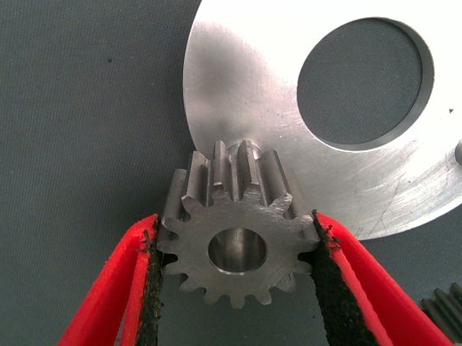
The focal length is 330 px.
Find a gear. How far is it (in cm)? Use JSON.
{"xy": [245, 202], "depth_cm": 7.9}
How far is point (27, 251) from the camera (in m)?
0.163
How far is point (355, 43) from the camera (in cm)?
12.4
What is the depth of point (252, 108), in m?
0.128
